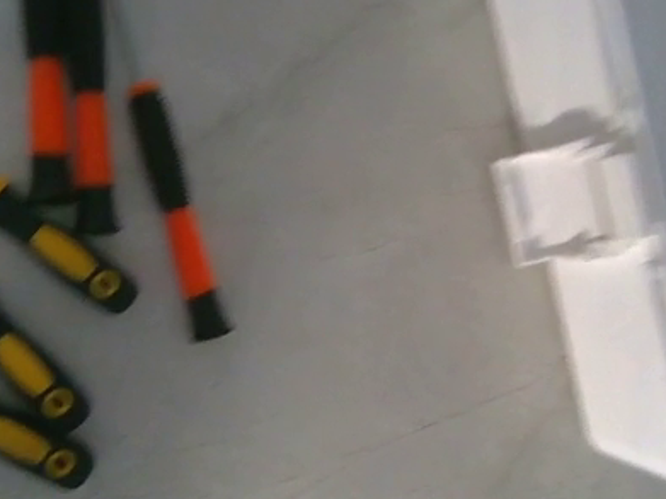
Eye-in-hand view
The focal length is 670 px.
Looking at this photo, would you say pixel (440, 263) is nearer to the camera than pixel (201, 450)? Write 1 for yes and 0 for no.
0

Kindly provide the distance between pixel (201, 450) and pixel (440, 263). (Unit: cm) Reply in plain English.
About 12.5 cm.

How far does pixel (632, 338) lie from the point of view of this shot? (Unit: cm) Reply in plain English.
Looks like 27.0 cm.

